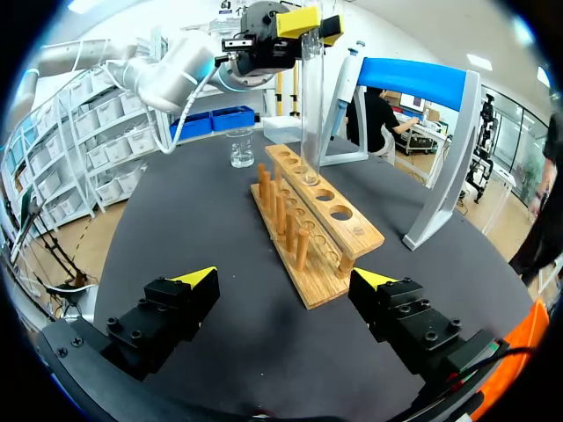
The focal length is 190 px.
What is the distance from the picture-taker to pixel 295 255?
21.1cm

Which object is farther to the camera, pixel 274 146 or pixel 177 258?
pixel 274 146

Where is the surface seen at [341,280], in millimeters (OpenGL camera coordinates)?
(61, -81, -183)

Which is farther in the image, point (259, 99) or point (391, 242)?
point (259, 99)

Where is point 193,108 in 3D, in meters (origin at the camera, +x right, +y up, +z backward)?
(-1.109, 1.164, -1.819)

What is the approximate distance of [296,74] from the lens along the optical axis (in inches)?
65.13

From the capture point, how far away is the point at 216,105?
6.290 feet

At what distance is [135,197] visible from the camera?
13.65 inches

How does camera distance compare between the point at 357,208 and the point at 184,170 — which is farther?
the point at 184,170

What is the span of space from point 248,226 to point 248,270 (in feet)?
0.257

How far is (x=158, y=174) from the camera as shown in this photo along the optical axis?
43.6 cm

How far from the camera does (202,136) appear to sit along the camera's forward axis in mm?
1573

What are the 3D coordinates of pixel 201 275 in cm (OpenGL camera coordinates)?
(-4.4, -3.7, -8.6)

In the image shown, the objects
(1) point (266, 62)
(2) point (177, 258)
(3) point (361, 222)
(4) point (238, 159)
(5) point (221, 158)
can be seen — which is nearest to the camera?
(3) point (361, 222)

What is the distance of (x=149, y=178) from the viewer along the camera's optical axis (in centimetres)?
42.4

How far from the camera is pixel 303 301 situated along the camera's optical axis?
7.02 inches

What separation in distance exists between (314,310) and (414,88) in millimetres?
333

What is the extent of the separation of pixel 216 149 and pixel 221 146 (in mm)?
34

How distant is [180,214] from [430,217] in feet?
1.302

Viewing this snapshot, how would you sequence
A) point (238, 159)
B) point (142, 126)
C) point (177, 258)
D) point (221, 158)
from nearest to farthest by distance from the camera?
point (177, 258) → point (238, 159) → point (221, 158) → point (142, 126)

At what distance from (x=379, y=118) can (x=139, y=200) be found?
163.1 centimetres

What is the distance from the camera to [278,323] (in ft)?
0.519

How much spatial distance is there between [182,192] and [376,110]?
151.4cm
